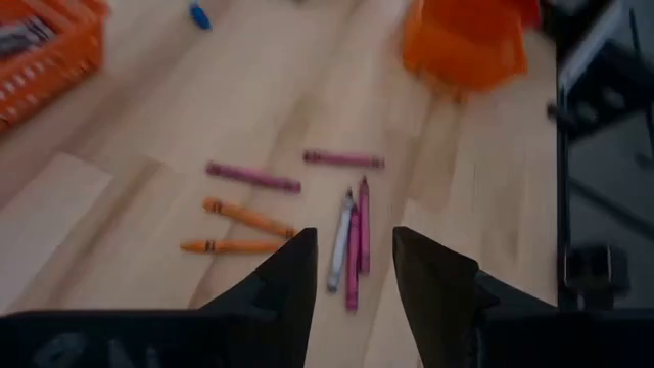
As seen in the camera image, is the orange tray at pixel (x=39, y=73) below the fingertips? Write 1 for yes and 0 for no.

0.

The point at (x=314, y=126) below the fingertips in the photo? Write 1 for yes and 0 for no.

0.

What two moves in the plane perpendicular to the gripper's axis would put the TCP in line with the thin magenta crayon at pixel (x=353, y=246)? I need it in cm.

The gripper should go 1.0 cm right and 9.1 cm down.

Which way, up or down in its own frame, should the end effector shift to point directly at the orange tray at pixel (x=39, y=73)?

In the gripper frame, pointing straight at the orange tray at pixel (x=39, y=73) requires the gripper to move up.

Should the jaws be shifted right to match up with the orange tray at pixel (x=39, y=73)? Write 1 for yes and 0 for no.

0

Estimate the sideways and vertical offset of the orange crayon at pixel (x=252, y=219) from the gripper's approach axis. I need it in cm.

To line the gripper up with the orange crayon at pixel (x=252, y=219) in its own frame, it should move 7.2 cm left and 5.9 cm down.

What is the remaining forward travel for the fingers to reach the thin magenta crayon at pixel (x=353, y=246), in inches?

Estimated 6.1 in.

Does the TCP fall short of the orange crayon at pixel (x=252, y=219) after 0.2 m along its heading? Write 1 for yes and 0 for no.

0

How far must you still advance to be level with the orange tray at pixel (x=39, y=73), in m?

Approx. 0.136 m.

